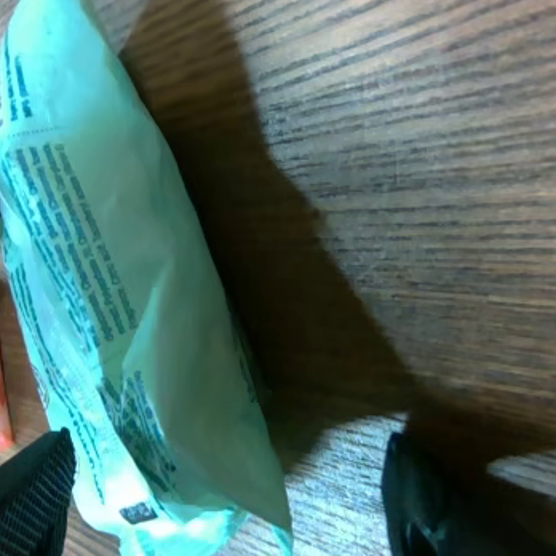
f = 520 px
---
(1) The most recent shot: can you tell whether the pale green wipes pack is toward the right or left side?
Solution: left
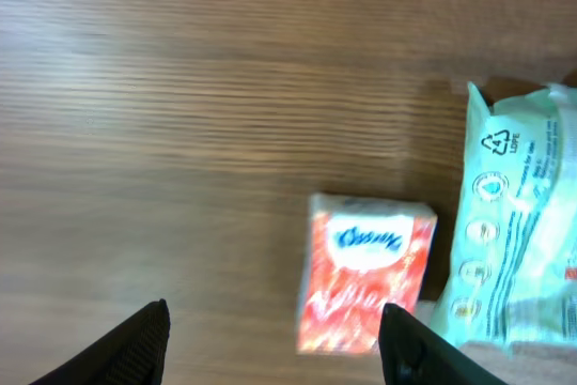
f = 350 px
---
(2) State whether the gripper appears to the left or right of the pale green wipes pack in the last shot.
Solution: left
